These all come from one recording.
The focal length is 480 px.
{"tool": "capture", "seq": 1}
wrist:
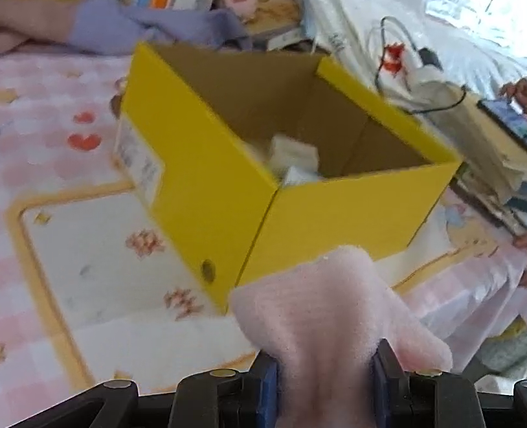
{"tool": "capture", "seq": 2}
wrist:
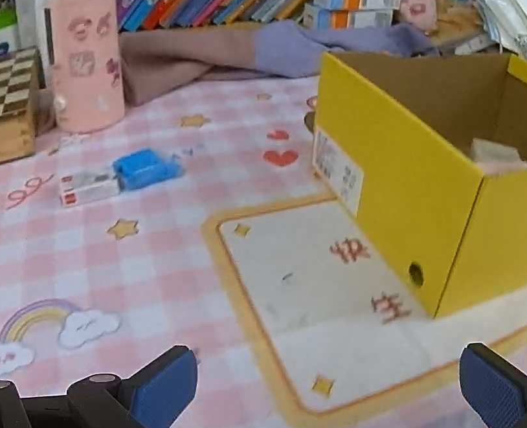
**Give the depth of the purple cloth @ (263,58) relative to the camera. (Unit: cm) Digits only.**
63.9

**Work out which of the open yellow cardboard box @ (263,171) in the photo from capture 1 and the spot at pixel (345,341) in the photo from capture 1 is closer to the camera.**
spot at pixel (345,341) in the photo from capture 1

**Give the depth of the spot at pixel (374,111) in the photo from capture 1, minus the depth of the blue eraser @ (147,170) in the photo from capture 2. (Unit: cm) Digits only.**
6.9

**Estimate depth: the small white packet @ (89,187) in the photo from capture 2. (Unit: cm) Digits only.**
41.0

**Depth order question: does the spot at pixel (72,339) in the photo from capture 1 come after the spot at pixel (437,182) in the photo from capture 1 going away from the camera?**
no

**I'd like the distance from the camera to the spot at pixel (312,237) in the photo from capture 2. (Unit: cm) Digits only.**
38.3

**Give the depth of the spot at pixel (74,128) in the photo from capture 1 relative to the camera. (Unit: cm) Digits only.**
47.2

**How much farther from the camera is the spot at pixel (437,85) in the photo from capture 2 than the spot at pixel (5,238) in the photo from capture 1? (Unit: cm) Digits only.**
12.7

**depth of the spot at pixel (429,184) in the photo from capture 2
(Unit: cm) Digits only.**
29.1

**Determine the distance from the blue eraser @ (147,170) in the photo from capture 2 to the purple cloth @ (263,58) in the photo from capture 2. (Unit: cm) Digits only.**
29.2

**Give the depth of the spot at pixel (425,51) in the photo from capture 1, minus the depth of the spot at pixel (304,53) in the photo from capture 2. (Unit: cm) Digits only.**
13.8

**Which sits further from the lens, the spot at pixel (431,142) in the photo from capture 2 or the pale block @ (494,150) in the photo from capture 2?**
pale block @ (494,150) in the photo from capture 2

